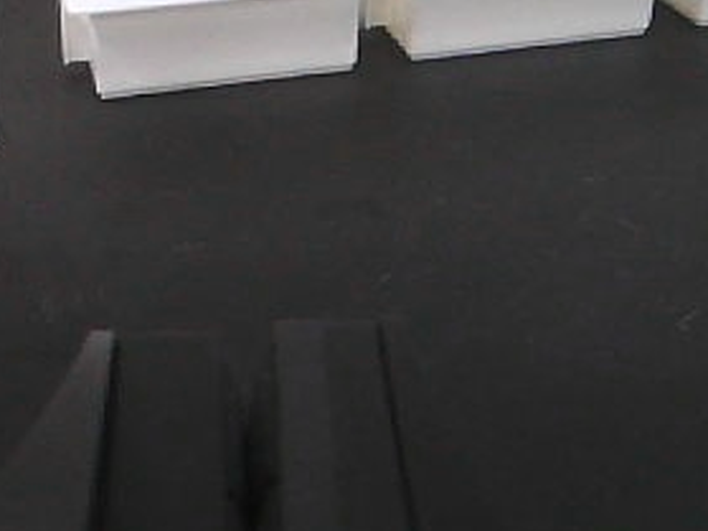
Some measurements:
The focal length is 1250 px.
1. 100 centimetres: is the spot at pixel <186, 158> farther than that from the camera? (Y/N)
N.
2. The spot at pixel <67, 143> — depth? (in centimeters) A rough figure will do. Say it as you would aloud.
Fifty-five centimetres.
3. How far back is the spot at pixel <691, 382> relative to the spot at pixel <64, 494>, as seen by the camera? (in centimeters) A rough figure will do. Say it as you would aloud.
Thirty-two centimetres.
